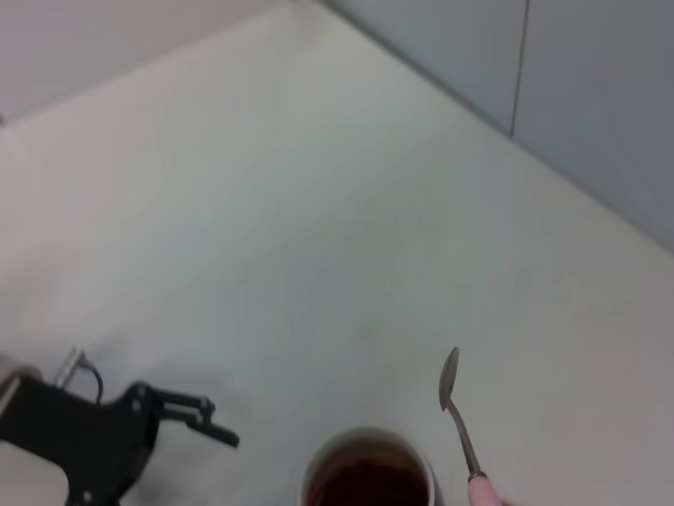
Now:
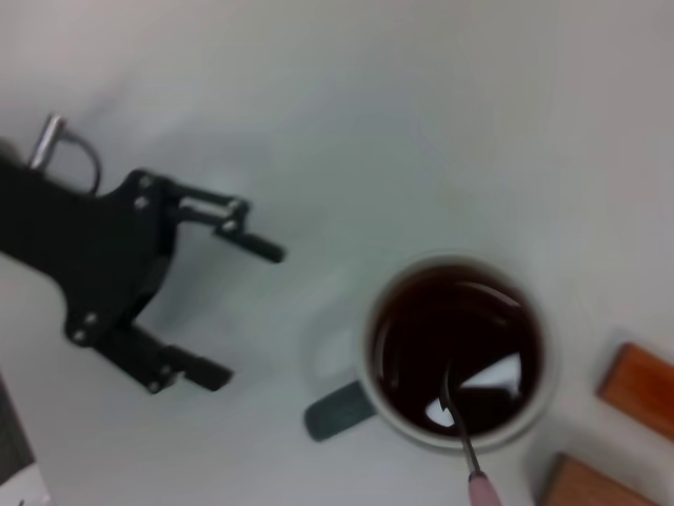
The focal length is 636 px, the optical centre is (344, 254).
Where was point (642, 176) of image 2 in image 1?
[501, 382]
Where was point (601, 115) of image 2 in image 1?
[469, 341]
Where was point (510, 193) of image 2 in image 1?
[411, 397]
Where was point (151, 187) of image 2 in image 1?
[144, 394]
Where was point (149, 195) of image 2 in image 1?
[141, 400]
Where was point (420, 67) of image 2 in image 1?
[342, 312]
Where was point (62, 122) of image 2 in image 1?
[82, 353]
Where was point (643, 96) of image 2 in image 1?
[495, 328]
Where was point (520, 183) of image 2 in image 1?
[418, 390]
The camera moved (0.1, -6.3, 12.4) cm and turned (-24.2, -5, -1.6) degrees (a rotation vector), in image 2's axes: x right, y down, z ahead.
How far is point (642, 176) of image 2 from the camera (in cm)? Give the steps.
Match in image 1: (501, 382)
Lens distortion: small
Without the rotation = (501, 382) rotated by (24.2, 5, 1.6) degrees = (563, 114)
Disparity in x = 563 - 642 = -79 px
Pixels from centre = 563 - 344 = 219 px
Depth = (focal length * move right - pixels from centre * move ahead) / disparity = (636 * 0.1 - 219 * 12.4) / (-79) = (63.6 - 2715.6) / (-79) = -2652 / (-79) = 33.6 cm
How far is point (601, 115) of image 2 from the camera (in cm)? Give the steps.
Match in image 1: (469, 341)
Lens distortion: small
Without the rotation = (469, 341) rotated by (24.2, 5, 1.6) degrees = (535, 70)
Disparity in x = 535 - 601 = -66 px
Pixels from centre = 535 - 344 = 191 px
Depth = (focal length * move right - pixels from centre * move ahead) / disparity = (636 * 0.1 - 191 * 12.4) / (-66) = (63.6 - 2368.4) / (-66) = -2304.8 / (-66) = 34.9 cm
